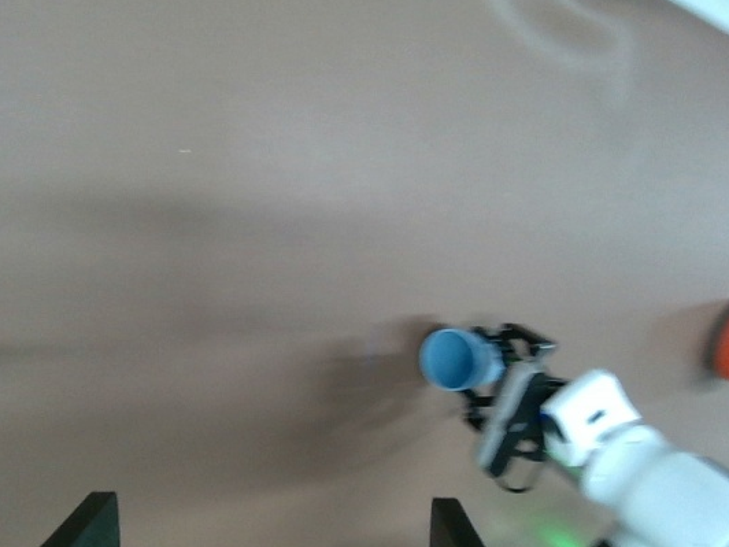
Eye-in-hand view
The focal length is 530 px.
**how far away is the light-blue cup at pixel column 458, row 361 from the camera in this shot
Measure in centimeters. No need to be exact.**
Around 65 centimeters.

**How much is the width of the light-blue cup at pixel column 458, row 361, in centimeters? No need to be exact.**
Around 10 centimeters.

